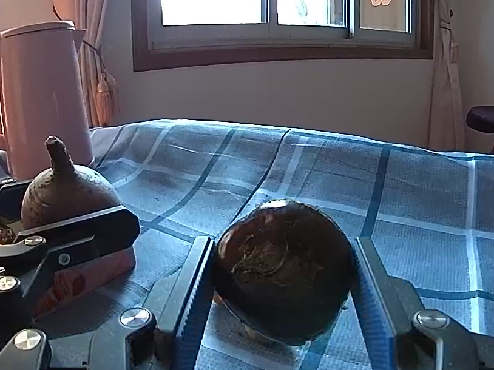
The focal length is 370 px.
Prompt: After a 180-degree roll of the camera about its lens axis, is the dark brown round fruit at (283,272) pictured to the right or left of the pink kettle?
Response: left

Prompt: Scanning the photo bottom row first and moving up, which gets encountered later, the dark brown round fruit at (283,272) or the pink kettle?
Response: the pink kettle

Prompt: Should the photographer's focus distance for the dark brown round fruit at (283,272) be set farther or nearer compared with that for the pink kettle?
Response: nearer

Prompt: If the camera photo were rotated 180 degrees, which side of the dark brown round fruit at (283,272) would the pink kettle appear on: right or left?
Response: right

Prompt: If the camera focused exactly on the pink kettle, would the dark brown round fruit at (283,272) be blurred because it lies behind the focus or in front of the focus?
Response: in front of the focus

